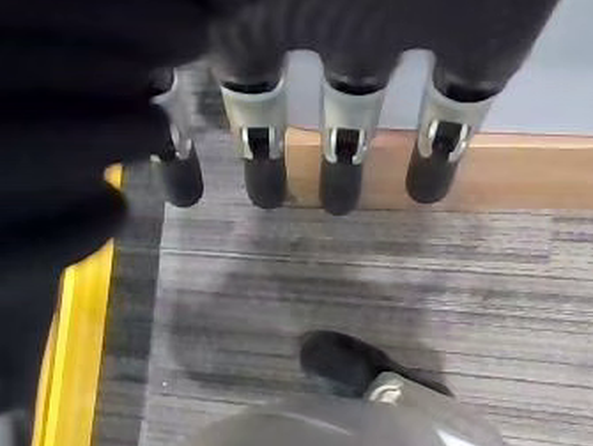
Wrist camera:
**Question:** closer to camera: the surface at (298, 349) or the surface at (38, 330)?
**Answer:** The surface at (38, 330)

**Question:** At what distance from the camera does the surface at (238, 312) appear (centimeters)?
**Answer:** 66.1 cm

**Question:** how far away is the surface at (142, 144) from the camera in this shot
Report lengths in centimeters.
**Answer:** 6.8 cm

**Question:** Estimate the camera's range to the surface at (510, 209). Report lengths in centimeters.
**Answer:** 60.8 cm

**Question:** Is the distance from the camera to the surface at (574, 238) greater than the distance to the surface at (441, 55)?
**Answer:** Yes

